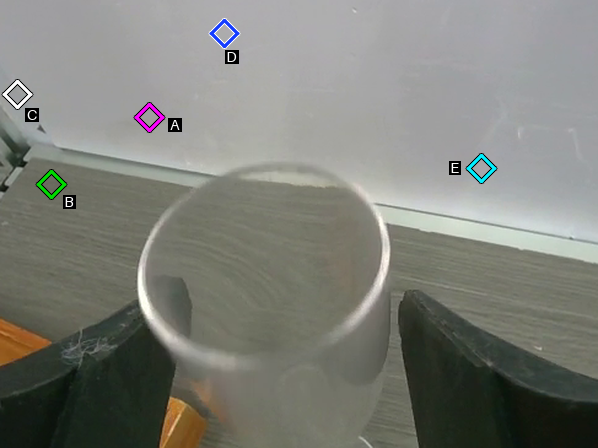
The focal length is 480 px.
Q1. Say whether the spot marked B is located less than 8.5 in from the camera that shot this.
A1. No.

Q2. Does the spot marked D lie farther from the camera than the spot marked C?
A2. No.

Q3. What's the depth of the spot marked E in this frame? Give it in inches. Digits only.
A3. 12.7

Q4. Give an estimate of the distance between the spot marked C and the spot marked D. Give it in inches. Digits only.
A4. 8.4

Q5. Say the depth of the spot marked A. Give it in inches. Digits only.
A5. 14.7

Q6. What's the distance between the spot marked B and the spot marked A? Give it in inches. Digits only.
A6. 4.3

